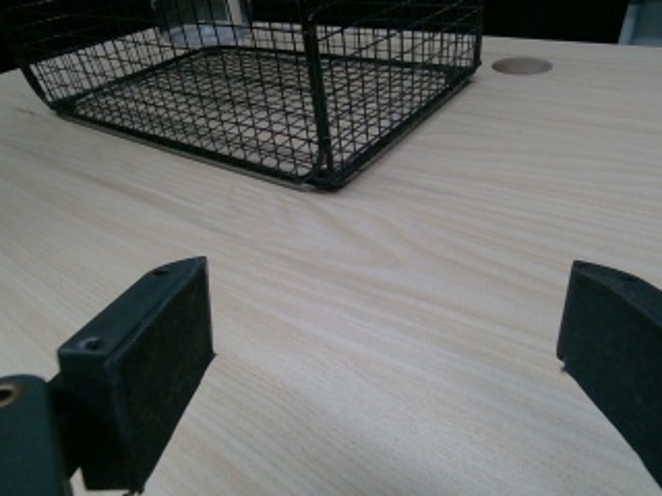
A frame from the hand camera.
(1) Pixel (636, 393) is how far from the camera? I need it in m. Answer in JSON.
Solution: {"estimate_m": 0.073}
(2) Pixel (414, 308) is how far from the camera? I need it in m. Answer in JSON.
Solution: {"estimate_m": 0.178}
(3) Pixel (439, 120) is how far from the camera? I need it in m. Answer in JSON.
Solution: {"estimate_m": 0.311}
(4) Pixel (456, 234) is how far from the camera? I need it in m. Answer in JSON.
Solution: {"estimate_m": 0.211}
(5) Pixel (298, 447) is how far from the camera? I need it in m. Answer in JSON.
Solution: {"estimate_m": 0.139}
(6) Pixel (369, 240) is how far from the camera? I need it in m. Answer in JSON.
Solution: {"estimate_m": 0.216}
